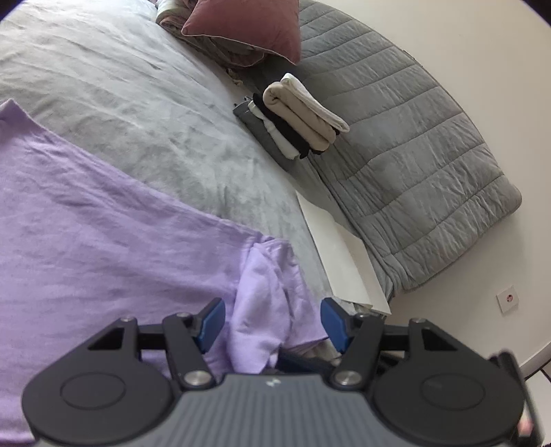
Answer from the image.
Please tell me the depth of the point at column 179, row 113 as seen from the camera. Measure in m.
0.322
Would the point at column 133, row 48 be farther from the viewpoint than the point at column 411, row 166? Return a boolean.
false
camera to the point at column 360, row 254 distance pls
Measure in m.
0.640
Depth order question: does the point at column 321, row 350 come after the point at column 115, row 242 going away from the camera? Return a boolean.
true
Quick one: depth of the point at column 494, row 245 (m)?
0.644
